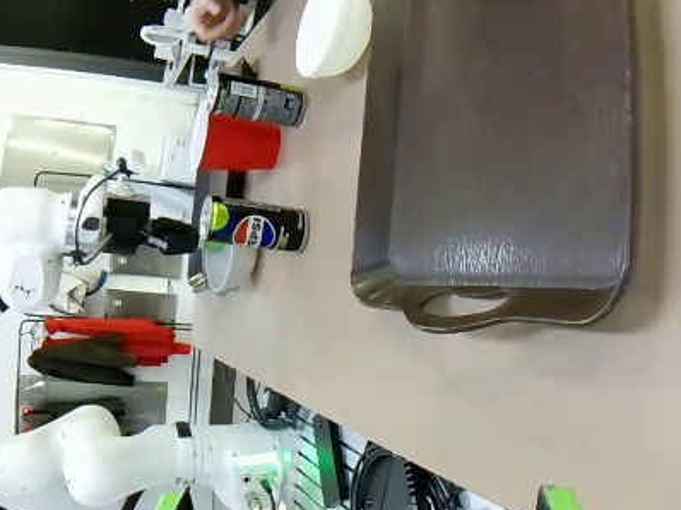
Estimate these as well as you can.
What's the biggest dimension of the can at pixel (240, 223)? Roughly 12.1 centimeters
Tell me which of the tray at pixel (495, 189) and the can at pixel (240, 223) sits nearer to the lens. The tray
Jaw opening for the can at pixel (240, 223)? Roughly 5.1 centimeters
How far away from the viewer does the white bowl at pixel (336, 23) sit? Roughly 53.1 centimeters
